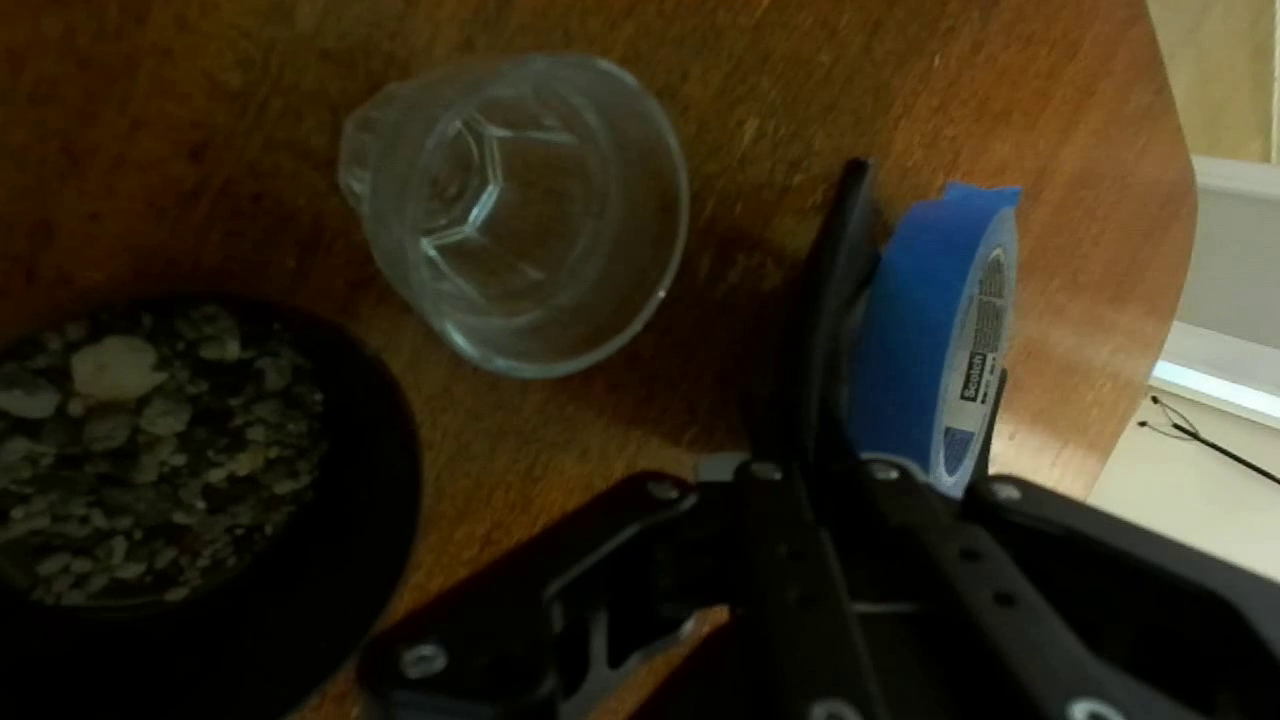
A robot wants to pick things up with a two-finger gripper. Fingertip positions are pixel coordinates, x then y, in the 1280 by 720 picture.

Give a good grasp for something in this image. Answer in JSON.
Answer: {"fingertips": [[396, 359], [697, 138]]}

